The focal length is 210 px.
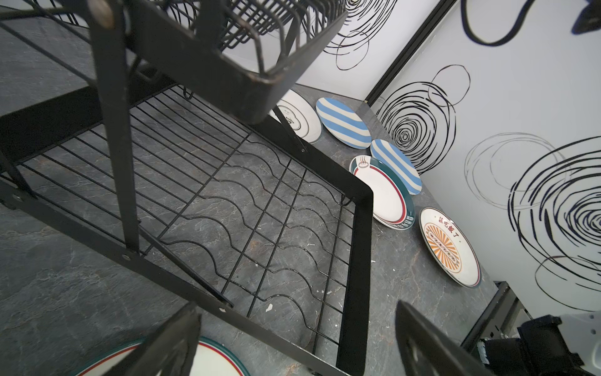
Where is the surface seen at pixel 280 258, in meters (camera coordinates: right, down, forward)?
(-0.025, 0.092, 0.302)

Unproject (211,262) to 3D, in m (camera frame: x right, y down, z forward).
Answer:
(-0.107, 0.084, 0.257)

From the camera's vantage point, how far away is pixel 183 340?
0.079 metres

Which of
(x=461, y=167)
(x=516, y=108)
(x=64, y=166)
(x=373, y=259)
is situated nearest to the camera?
(x=64, y=166)

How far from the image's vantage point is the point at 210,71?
0.225ft

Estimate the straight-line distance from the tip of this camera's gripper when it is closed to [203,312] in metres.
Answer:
0.189

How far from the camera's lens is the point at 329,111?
24.46 inches

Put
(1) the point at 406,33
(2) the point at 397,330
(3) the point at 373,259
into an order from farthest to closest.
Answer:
(1) the point at 406,33, (3) the point at 373,259, (2) the point at 397,330

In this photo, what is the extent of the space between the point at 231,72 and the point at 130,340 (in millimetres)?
251

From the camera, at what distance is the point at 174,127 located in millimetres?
329

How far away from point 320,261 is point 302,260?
3.4cm

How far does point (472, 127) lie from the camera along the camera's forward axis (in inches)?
24.23

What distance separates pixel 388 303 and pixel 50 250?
17.49 inches

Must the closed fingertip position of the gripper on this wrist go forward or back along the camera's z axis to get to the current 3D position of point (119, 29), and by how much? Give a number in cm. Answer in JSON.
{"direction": "back", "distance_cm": 3.0}

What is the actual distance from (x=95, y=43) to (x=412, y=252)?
54.4 cm

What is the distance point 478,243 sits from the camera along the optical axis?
0.623 meters

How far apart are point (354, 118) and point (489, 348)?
58.8 centimetres

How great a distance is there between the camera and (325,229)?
1.219 ft

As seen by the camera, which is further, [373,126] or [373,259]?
[373,126]

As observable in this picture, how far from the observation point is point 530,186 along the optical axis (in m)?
0.531

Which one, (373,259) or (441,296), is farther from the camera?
(441,296)

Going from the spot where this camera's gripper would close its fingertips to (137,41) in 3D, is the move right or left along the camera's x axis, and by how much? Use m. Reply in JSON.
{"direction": "left", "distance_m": 0.052}

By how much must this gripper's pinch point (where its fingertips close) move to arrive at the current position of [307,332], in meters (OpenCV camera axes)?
(0.011, 0.121, 0.175)

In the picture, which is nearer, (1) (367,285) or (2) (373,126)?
(1) (367,285)

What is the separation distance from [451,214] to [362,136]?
0.377 metres

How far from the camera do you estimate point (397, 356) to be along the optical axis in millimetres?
317

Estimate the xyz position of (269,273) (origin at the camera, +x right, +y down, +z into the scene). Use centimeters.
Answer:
(-3.9, 10.6, 28.4)
